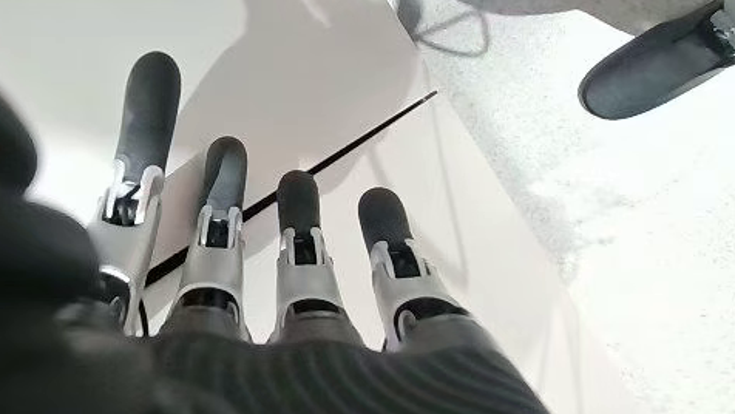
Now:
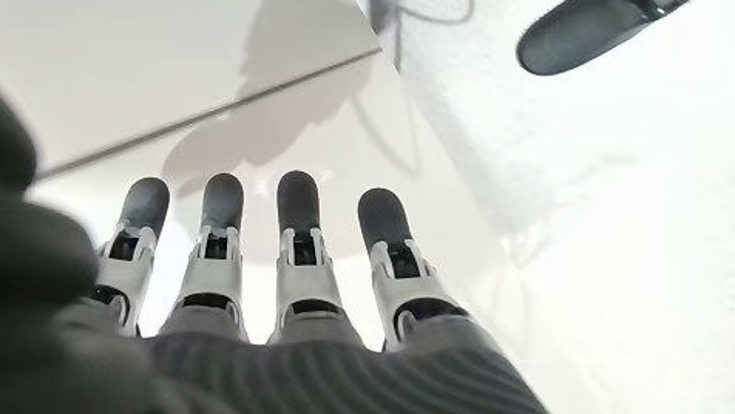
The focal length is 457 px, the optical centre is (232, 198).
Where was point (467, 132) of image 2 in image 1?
[523, 173]
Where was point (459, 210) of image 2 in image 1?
[524, 258]
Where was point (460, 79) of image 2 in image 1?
[517, 119]
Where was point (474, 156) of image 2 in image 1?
[532, 199]
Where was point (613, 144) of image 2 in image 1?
[683, 190]
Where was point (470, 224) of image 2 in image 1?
[536, 273]
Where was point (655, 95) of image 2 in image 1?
[727, 140]
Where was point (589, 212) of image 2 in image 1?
[657, 260]
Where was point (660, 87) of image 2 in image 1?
[731, 132]
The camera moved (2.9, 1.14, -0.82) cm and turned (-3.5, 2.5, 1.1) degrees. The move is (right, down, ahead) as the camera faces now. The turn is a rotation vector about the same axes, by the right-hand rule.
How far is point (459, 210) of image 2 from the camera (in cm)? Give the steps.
Match in image 1: (524, 258)
Lens distortion: small
Corrected for the turn = (524, 258) rotated by (3.5, -2.5, -1.1) degrees = (496, 223)
Shift in x = 496 − 459 = 37 px
Pixels from centre = 496 − 232 = 264 px
Depth = (focal length × move right − pixels from centre × move ahead) ÷ shift = (457 × 2.9 − 264 × (-0.82)) ÷ 37 = (1325.3 − (-216.48)) ÷ 37 = 1541.78 ÷ 37 = 41.7 cm
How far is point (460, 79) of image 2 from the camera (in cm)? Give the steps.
Match in image 1: (517, 119)
Lens distortion: small
Corrected for the turn = (517, 119) rotated by (3.5, -2.5, -1.1) degrees = (492, 87)
Shift in x = 492 − 460 = 32 px
Pixels from centre = 492 − 232 = 260 px
Depth = (focal length × move right − pixels from centre × move ahead) ÷ shift = (457 × 2.9 − 260 × (-0.82)) ÷ 32 = (1325.3 − (-213.2)) ÷ 32 = 1538.5 ÷ 32 = 48.1 cm
